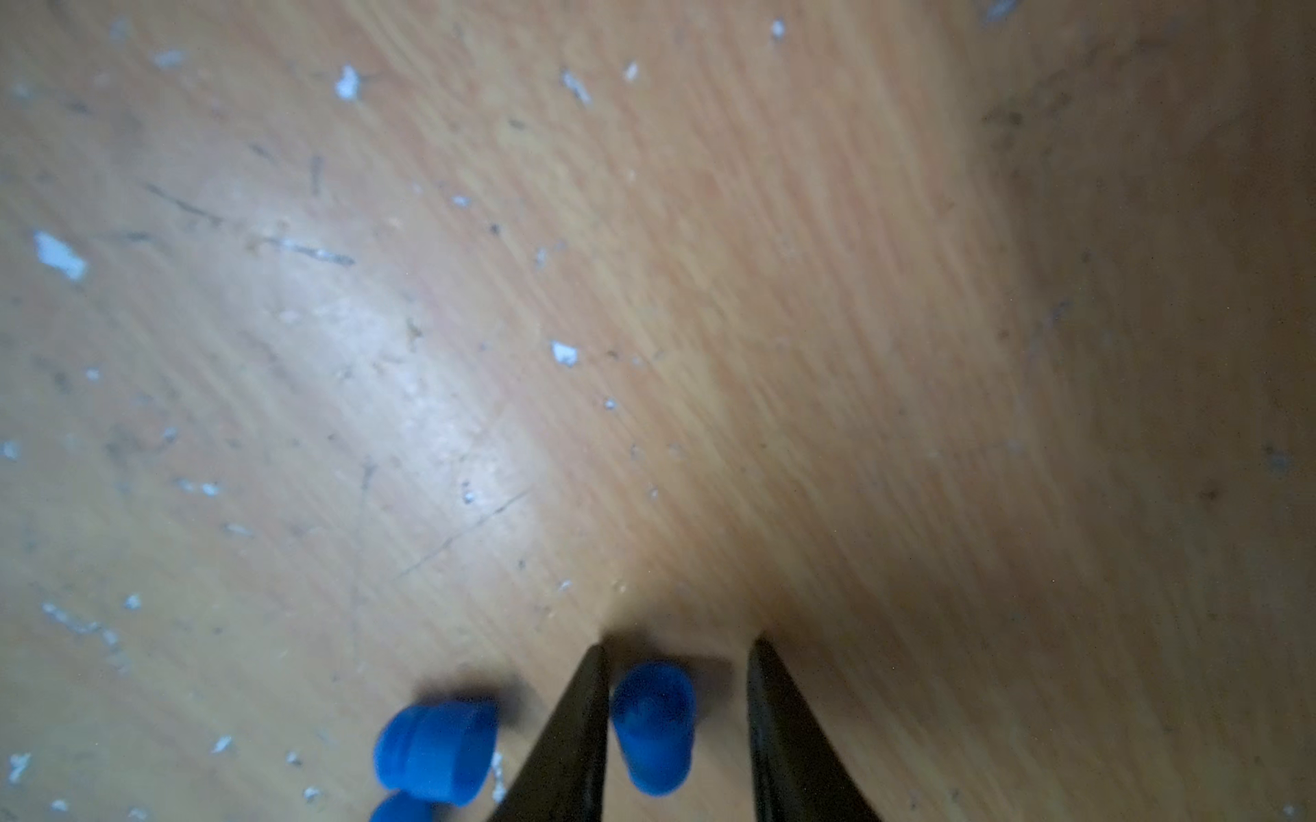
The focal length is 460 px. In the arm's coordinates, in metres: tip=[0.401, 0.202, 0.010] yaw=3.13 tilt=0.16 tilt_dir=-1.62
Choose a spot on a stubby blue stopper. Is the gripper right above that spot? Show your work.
Stubby blue stopper: at (655, 692)
Spot straight below the gripper: (669, 669)
Offset right in the picture: about -0.003 m
Offset up in the picture: about 0.002 m
Picture right, in the arm's axes = (cos(yaw), sin(yaw)) = (cos(3.13), sin(3.13)) = (-1.000, 0.012)
Picture up, in the arm's axes = (-sin(yaw), cos(yaw)) = (-0.012, -1.000)
Move = offset right * picture right + offset up * picture up = -0.003 * (-1.000, 0.012) + 0.002 * (-0.012, -1.000) = (0.003, -0.002) m
Target = tip + move = (0.401, 0.202) + (0.003, -0.002) = (0.404, 0.200) m
Length of the move = sqrt(0.003^2 + (-0.002)^2) = 0.004 m
Lined up (within 0.02 m)? 0.004 < 0.02, so yes
